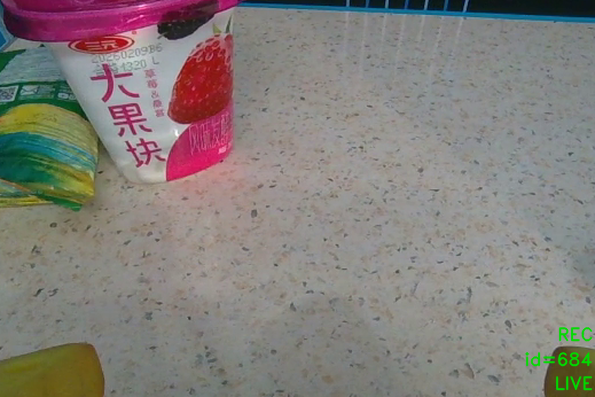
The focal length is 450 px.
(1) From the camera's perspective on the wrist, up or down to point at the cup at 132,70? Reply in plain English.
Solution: Shift up.
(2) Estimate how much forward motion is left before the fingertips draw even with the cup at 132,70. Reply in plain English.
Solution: I'd say 11.9 centimetres.
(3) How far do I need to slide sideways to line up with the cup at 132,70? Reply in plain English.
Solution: Close to 7.9 centimetres to the left.
